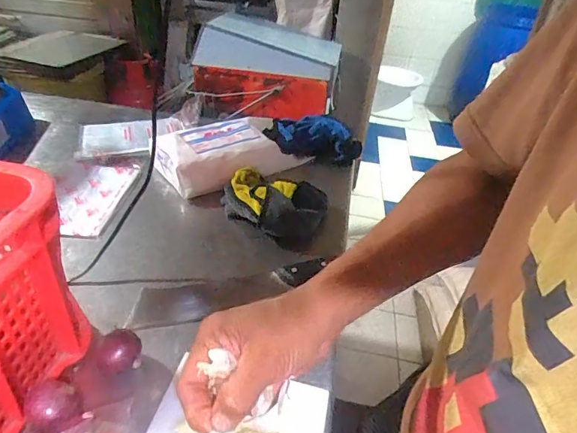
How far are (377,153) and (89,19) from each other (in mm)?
1801

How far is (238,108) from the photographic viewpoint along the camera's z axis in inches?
60.01

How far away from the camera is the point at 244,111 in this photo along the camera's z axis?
1511 mm

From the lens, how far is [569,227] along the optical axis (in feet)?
0.762

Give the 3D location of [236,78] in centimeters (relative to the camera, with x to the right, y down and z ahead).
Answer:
(-18.2, -48.2, 144.3)

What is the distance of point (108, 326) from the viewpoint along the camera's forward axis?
46.5cm

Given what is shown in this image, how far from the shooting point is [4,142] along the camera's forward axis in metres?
0.750

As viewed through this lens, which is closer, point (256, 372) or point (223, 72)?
point (256, 372)

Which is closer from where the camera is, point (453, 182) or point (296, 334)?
point (296, 334)

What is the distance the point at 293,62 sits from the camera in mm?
1399

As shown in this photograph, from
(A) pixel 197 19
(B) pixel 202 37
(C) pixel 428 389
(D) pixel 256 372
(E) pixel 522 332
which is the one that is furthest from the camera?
(A) pixel 197 19

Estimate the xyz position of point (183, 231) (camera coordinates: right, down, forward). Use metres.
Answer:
(-0.155, 0.022, 0.611)

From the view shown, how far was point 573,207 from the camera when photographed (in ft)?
0.763

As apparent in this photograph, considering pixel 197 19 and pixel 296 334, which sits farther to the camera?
pixel 197 19

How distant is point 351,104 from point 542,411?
1721 millimetres

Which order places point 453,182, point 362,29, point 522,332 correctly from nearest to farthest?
point 522,332 < point 453,182 < point 362,29

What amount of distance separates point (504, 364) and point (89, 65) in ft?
6.702

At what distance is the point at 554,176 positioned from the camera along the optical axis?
25.8 cm

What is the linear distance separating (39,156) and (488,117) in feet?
2.387

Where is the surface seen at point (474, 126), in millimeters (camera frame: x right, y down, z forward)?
(155, -75, 352)

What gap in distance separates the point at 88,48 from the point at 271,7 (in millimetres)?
979

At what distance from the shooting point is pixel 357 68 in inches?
67.92

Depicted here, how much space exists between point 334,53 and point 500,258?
4.464 feet
